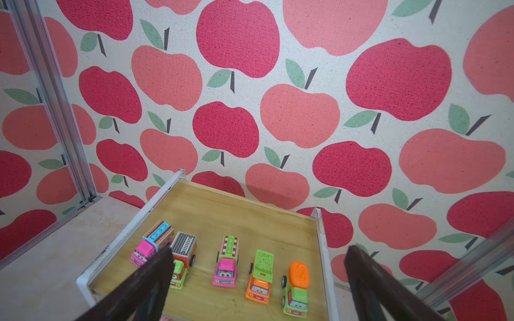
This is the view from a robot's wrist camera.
> Is the pink-and-green car at pixel [225, 272] leftward or rightward of the gripper?
That's left.
> What advance is still needed to bring the fingertips level with the pink-and-green car at pixel [225, 272]? [millimetres]
Looks like 76 mm.
